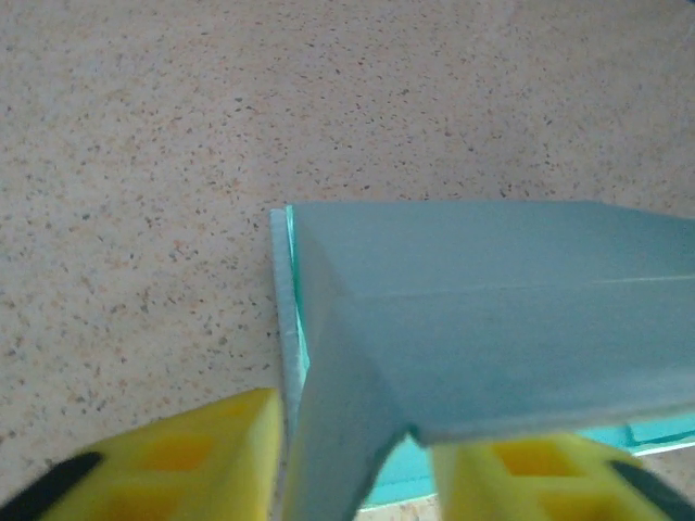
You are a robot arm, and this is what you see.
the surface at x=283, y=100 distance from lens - 0.26 meters
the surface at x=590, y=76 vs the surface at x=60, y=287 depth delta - 0.16 meters
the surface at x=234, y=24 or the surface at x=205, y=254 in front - the surface at x=205, y=254
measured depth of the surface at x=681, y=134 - 0.31 meters
